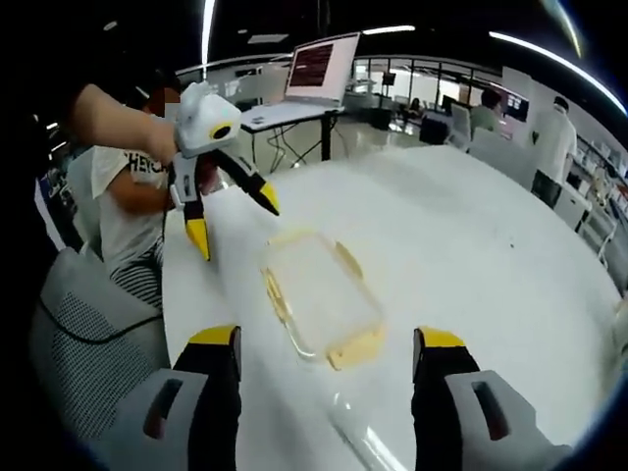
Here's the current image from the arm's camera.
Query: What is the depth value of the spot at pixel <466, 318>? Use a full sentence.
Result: The camera depth at the spot at pixel <466, 318> is 20.9 centimetres.
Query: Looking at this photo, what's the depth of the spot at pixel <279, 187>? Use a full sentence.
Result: The z-distance from the camera to the spot at pixel <279, 187> is 44.6 centimetres.
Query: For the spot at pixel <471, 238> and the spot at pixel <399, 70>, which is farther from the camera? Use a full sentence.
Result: Of the spot at pixel <471, 238> and the spot at pixel <399, 70>, the one with the larger depth is the spot at pixel <399, 70>.
